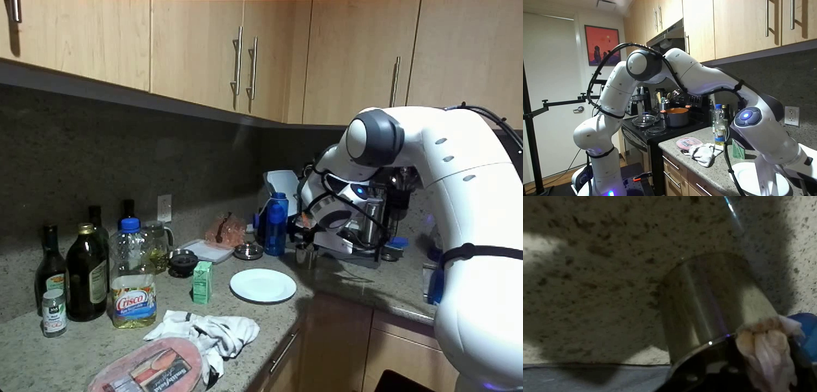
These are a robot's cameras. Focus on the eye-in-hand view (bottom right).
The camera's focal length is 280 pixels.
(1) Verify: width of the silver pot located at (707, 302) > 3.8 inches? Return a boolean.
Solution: false
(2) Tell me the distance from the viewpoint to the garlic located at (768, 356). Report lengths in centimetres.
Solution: 14.7 centimetres.
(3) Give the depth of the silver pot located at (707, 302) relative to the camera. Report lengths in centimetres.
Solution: Somewhere near 18.3 centimetres.
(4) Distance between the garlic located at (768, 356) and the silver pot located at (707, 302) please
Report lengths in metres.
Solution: approx 0.058 metres
